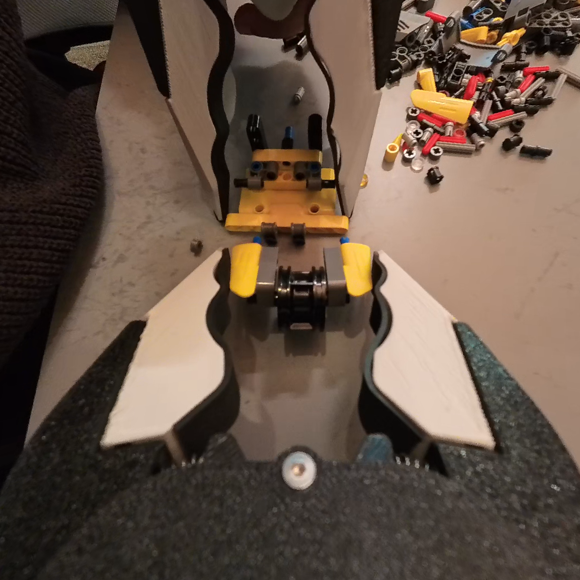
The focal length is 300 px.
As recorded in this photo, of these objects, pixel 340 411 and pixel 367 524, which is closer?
pixel 367 524

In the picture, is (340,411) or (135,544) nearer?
(135,544)

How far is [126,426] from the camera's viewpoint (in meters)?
0.066

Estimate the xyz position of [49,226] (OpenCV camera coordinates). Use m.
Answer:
(-0.119, -0.033, 0.156)

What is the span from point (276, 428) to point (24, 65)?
0.227m

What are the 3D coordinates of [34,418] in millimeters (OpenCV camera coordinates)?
(-127, 63, 160)

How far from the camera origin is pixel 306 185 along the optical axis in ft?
0.550

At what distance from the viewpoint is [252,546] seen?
0.045 m

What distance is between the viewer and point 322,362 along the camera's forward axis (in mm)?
154

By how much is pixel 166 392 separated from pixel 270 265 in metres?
0.078

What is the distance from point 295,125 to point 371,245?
100 mm

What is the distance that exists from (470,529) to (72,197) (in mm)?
209

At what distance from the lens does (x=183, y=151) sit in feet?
0.660

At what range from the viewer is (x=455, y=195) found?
172 mm

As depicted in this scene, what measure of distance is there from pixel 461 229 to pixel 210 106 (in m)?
0.148

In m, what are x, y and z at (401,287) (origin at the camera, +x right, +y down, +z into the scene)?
(0.040, -0.001, 0.104)

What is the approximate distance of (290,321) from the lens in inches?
5.19

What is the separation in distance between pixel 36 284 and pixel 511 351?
233 mm

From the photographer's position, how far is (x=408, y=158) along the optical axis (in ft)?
0.585

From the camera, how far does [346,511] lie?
0.048 meters
